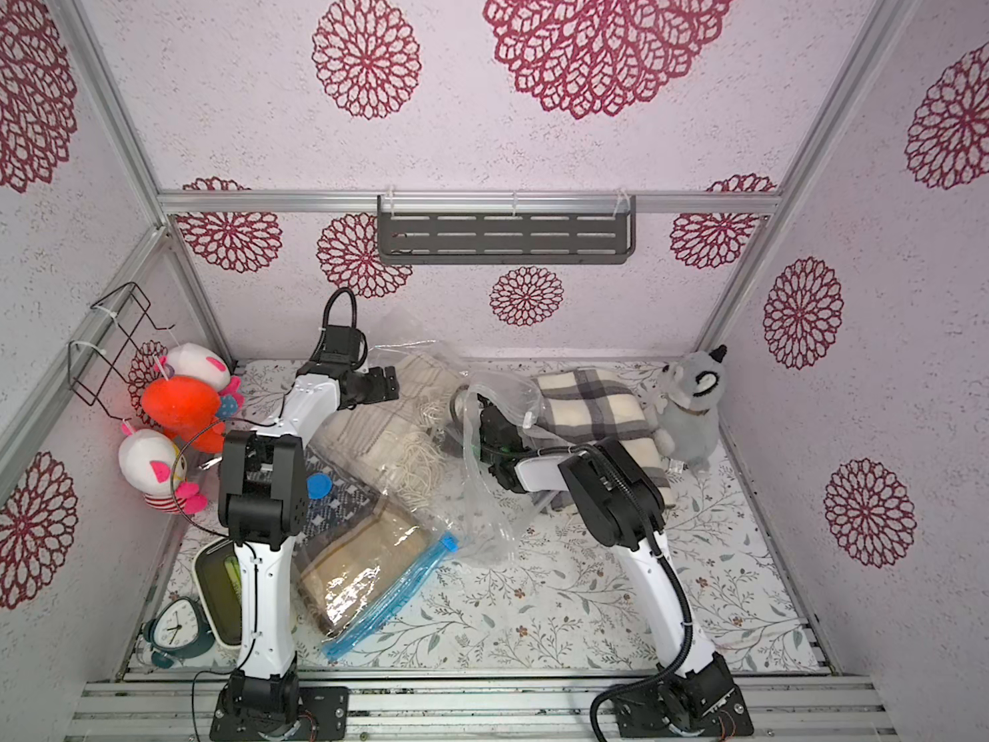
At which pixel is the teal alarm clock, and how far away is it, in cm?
(182, 629), 79.6 cm
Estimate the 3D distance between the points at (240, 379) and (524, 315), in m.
0.71
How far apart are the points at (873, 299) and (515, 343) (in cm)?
68.6
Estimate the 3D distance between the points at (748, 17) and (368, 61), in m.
0.58
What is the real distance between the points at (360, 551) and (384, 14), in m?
0.84
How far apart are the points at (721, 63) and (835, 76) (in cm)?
18.9
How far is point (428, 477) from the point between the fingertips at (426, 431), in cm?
11.3
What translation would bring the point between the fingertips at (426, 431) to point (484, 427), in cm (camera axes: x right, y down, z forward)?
11.0, -1.3, -15.8
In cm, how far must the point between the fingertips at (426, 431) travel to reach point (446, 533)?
24.7
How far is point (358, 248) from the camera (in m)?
1.04
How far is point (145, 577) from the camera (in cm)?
93.4
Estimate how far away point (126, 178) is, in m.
0.88
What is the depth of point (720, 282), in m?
1.11
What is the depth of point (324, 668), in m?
0.81
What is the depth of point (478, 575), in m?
0.90
